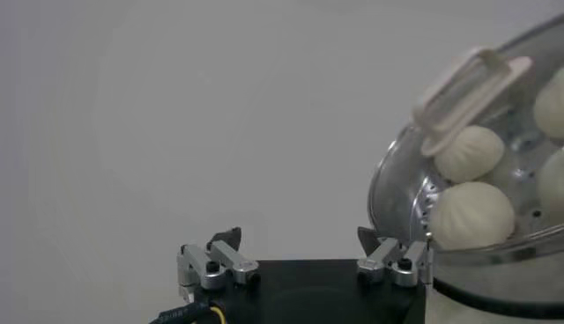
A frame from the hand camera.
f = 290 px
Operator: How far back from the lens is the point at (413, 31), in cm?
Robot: ~54.7 cm
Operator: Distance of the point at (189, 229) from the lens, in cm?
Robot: ~60.8 cm
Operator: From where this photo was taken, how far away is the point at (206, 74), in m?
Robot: ~0.551 m
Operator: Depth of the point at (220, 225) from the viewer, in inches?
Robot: ~24.0 in
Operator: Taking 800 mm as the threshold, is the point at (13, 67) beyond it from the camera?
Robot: no
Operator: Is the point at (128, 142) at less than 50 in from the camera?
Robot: yes
